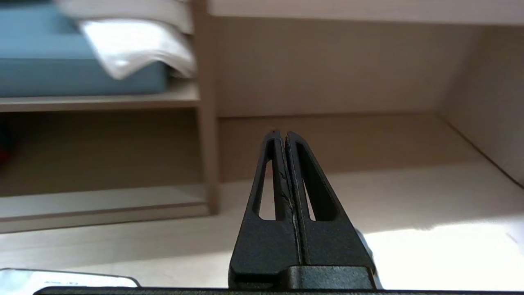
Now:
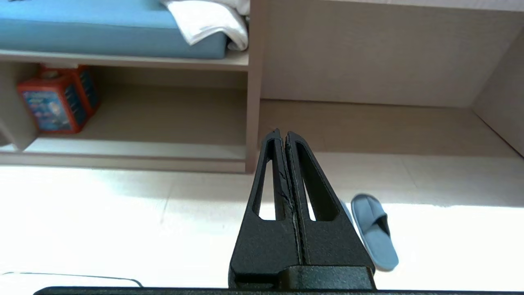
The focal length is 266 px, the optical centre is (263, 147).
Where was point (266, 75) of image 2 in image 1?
[224, 92]
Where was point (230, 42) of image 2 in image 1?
[171, 70]
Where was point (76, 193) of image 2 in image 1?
out of view
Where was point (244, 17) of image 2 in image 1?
[187, 36]
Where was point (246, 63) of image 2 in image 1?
[195, 97]
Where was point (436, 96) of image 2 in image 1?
[402, 101]
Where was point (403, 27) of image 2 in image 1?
[367, 33]
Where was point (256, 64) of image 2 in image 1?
[207, 97]
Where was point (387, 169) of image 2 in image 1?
[364, 189]
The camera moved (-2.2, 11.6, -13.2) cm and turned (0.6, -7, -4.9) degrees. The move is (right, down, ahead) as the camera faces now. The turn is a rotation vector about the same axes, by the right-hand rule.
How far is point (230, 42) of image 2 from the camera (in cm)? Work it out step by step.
Same point in image 1: (171, 70)
Lens distortion: small
Without the rotation = (171, 70) rotated by (-0.6, 7, 4.9) degrees = (213, 69)
Disparity in y = 69 - 42 = 27 px
Pixels from centre = 69 - 147 = -78 px
Depth = (focal length * move down - pixels from centre * move ahead) / disparity = (266 * 11.6 - (-78) * (-13.2)) / 27 = (3085.6 - 1029.6) / 27 = 2056 / 27 = 76.1 cm
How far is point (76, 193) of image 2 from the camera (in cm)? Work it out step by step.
Same point in image 1: out of view, so can't triangulate
Estimated depth: about 89.0 cm
